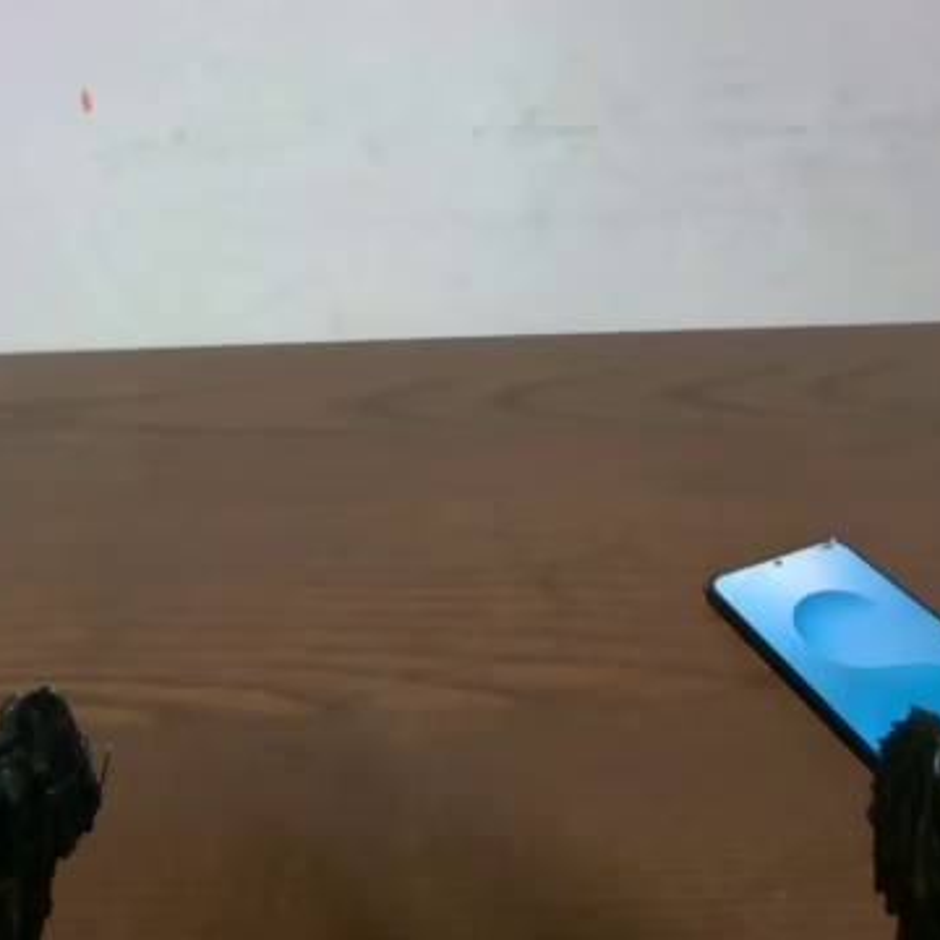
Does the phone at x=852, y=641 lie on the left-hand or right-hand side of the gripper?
right
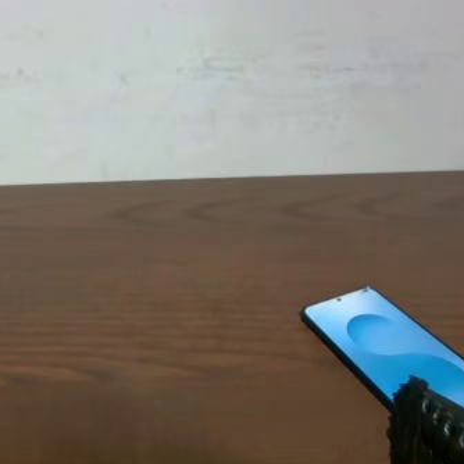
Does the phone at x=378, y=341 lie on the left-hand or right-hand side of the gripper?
right
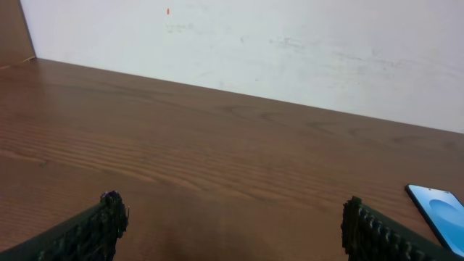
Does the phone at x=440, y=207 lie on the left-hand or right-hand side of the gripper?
right
